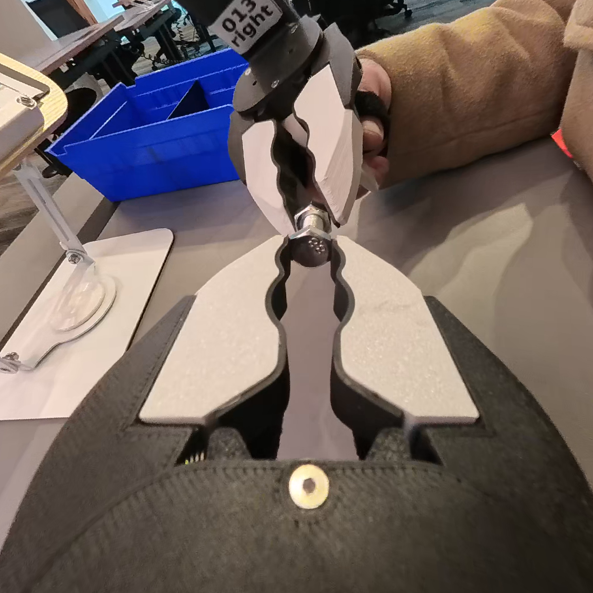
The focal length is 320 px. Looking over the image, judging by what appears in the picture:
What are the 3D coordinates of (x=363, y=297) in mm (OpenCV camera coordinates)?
(20, 0, 92)

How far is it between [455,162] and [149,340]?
0.33 m

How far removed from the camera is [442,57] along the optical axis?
243 mm

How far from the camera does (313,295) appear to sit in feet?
0.93

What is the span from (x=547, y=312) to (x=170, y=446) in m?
0.25

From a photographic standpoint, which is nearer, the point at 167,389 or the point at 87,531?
the point at 87,531

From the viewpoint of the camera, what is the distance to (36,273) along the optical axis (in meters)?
0.45

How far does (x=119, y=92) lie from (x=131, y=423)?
0.65m

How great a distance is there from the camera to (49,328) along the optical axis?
0.36 metres

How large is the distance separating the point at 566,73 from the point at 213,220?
1.243 ft

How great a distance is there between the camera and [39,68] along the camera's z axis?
69.14 inches

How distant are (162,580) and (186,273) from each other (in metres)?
0.33

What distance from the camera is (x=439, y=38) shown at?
0.24 metres

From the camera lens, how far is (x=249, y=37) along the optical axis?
0.19 meters

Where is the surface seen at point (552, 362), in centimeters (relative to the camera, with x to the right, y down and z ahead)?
(16.2, 4.1, 19.8)

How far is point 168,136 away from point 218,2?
9.28 inches

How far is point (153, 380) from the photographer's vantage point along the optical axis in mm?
73

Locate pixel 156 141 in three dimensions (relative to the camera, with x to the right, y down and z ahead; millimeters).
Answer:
(-172, -193, 384)

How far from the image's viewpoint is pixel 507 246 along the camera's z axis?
25.0cm
